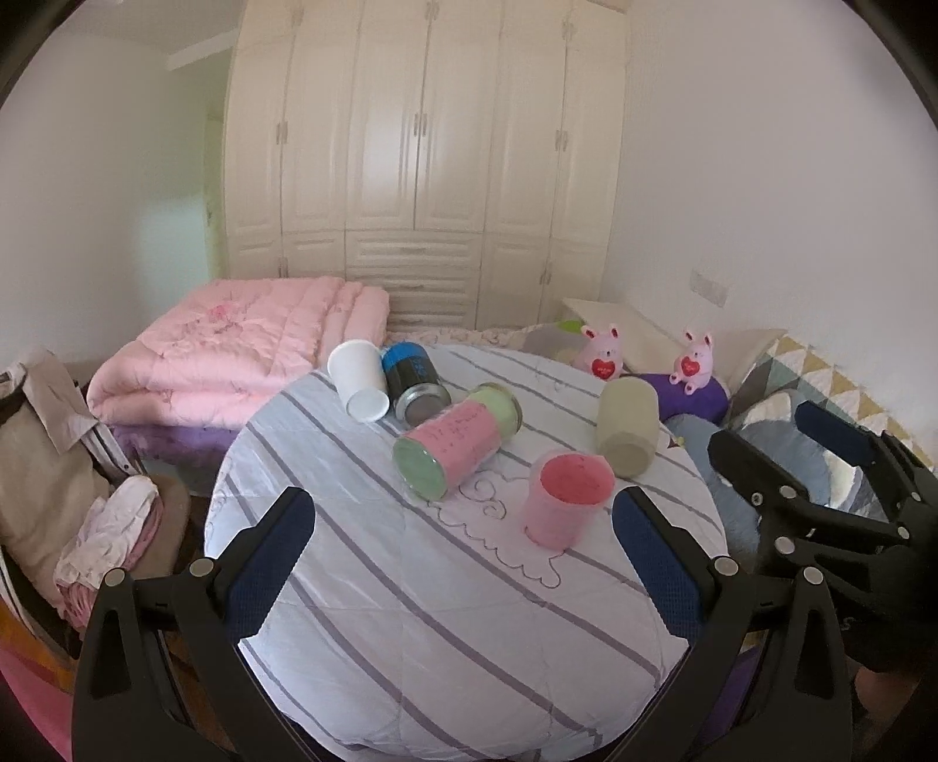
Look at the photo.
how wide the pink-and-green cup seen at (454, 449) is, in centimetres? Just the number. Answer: 6.0
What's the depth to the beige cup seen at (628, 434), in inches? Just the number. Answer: 13.4
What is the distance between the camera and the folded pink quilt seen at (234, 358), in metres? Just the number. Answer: 0.825
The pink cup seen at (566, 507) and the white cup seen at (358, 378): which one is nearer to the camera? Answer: pink cup
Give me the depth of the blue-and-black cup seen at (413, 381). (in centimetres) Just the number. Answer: 39.5
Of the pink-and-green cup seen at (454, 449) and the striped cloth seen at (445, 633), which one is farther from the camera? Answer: pink-and-green cup
